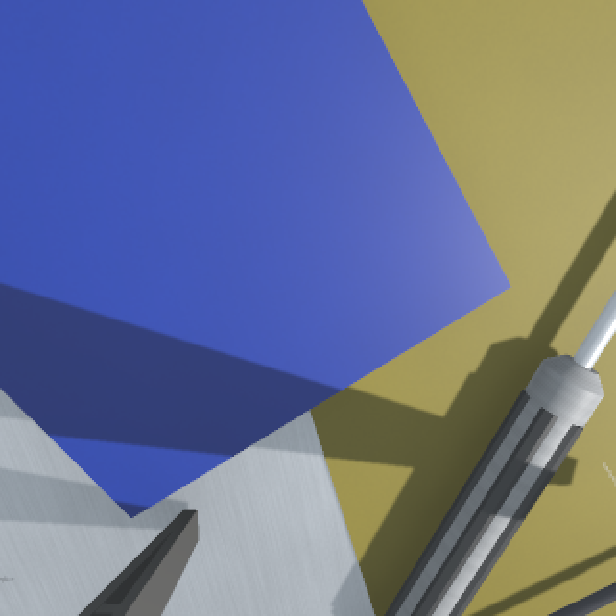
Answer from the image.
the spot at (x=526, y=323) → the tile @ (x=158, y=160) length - 7.3 cm.
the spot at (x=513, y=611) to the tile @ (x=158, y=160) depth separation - 3.7 cm.
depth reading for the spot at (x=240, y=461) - 11.7 cm.
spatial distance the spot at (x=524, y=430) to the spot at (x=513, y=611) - 5.8 cm.
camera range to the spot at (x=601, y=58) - 9.3 cm.
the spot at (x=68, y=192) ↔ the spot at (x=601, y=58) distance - 9.1 cm.
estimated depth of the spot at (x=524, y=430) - 10.4 cm.
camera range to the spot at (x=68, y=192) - 9.6 cm.
